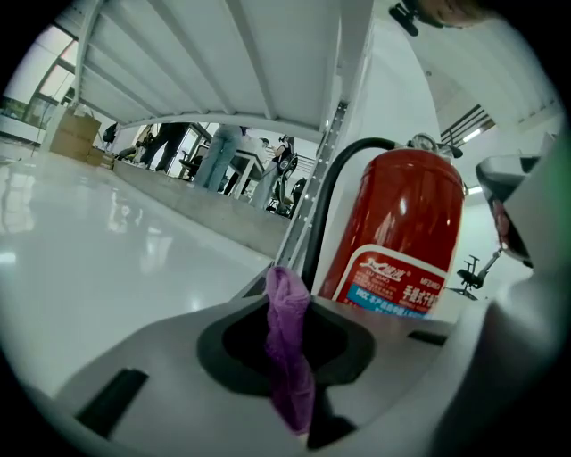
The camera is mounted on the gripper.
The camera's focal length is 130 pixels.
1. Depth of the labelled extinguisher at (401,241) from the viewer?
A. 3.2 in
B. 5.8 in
A.
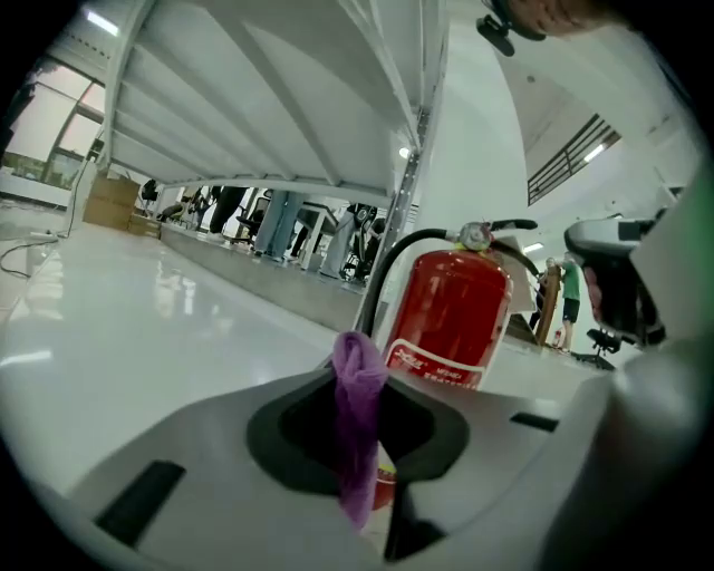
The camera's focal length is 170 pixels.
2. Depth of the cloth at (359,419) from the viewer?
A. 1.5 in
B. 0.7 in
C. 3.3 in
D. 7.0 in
C.
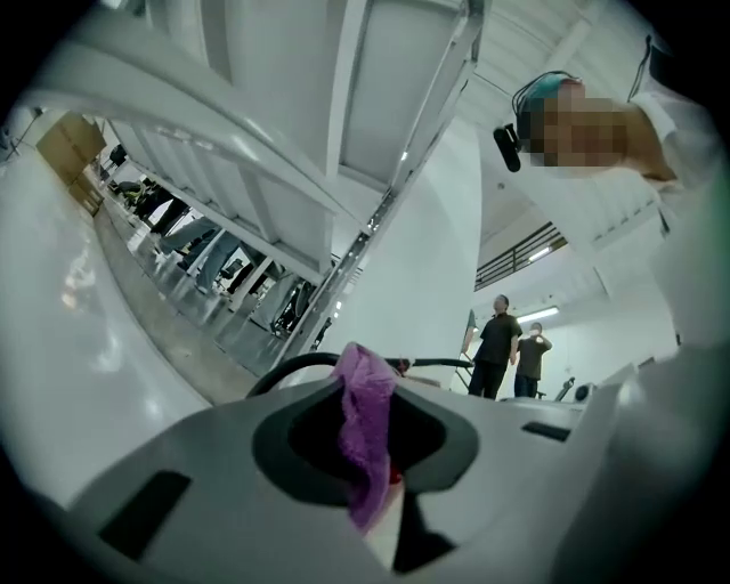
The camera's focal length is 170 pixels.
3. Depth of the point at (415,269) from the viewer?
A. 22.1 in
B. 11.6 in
B.
